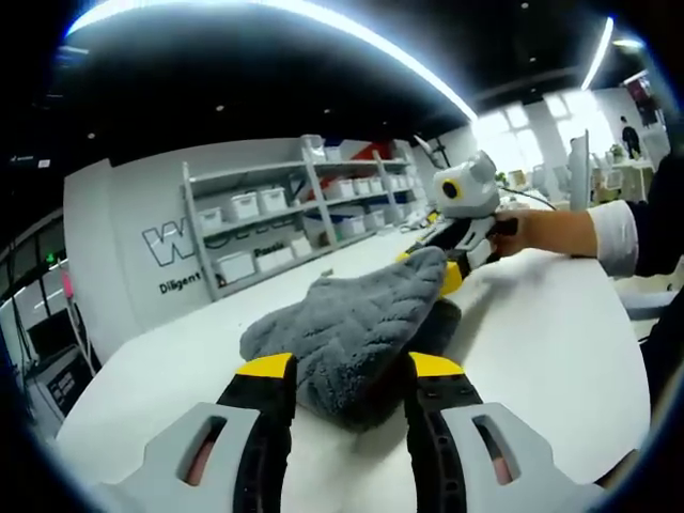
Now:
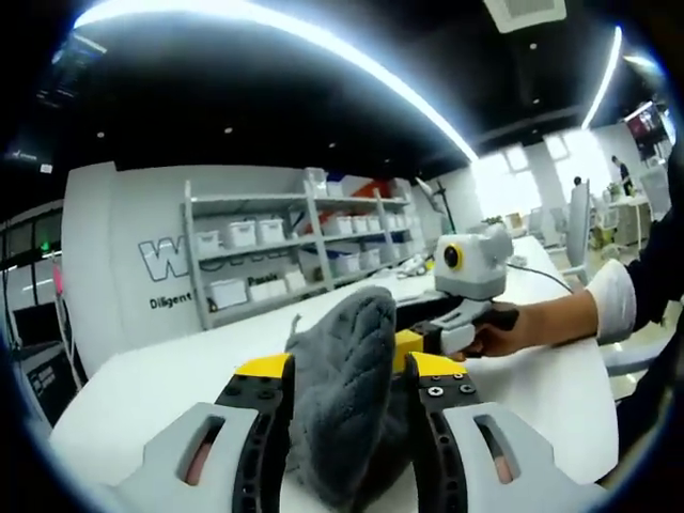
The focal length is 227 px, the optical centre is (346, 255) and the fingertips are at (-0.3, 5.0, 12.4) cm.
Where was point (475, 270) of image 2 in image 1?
[472, 195]
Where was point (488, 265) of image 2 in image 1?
[482, 187]
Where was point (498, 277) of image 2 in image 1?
[492, 194]
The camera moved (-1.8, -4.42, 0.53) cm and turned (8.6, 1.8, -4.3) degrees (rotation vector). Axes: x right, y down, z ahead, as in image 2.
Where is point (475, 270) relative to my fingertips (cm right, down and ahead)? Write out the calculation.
Same point in image 1: (472, 195)
Lens distortion: too large to triangulate
Estimated depth: about 20.9 cm
Right of the camera: about 13.4 cm
Down from the camera: about 1.6 cm
Offset = (right, down, depth) - fingertips = (13.4, 1.6, 20.9) - (-0.3, 5.0, 12.4) = (13.7, -3.4, 8.5) cm
Between the fingers? no
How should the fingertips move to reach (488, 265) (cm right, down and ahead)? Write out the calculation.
Same point in image 1: (482, 187)
Lens distortion: too large to triangulate
Estimated depth: about 20.6 cm
Right of the camera: about 15.1 cm
Down from the camera: about 1.0 cm
Offset = (right, down, depth) - fingertips = (15.1, 1.0, 20.6) - (-0.3, 5.0, 12.4) = (15.4, -4.0, 8.2) cm
Between the fingers? no
